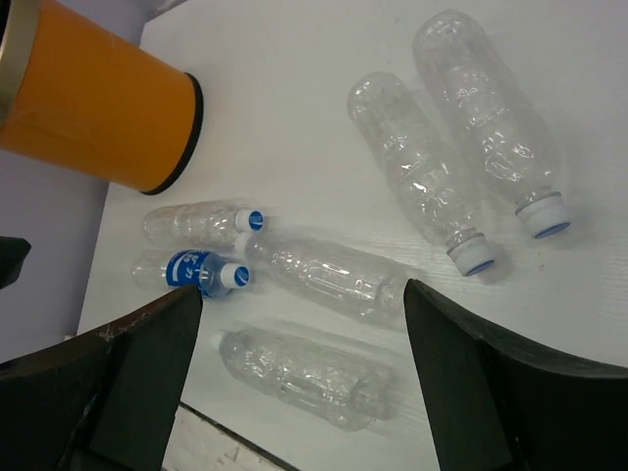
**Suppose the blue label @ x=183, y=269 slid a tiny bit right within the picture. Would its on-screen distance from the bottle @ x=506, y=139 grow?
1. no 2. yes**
1.

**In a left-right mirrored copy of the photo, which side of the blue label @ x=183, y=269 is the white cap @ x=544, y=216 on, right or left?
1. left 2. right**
1.

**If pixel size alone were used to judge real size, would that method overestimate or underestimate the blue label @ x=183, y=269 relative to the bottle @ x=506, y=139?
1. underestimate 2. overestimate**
1.

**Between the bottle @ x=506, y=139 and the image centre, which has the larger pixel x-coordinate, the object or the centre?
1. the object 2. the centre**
1.

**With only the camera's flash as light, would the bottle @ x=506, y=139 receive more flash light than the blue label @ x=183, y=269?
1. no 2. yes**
2.

